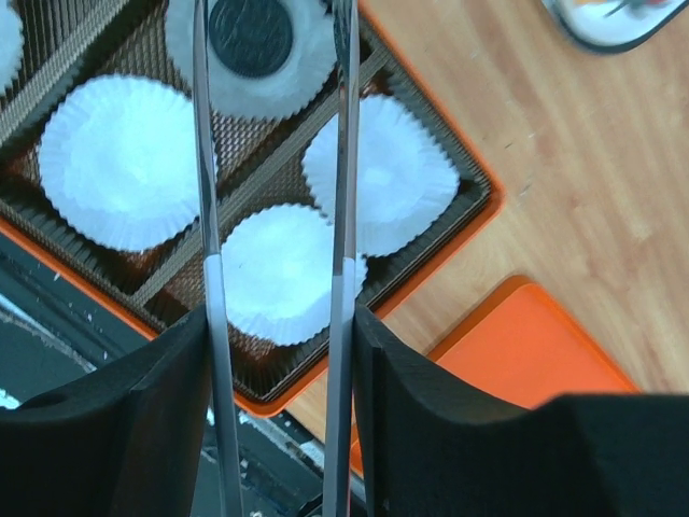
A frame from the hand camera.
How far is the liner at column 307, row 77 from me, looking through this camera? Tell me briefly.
Maybe 26.4 cm.
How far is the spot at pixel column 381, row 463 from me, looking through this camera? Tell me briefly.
Maybe 9.2 cm.
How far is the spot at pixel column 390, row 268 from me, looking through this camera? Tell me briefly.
Maybe 30.2 cm.
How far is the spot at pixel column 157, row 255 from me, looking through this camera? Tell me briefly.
Maybe 27.8 cm.
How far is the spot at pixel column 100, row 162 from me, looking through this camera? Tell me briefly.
Maybe 24.6 cm.
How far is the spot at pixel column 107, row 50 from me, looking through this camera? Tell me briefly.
Maybe 23.0 cm.
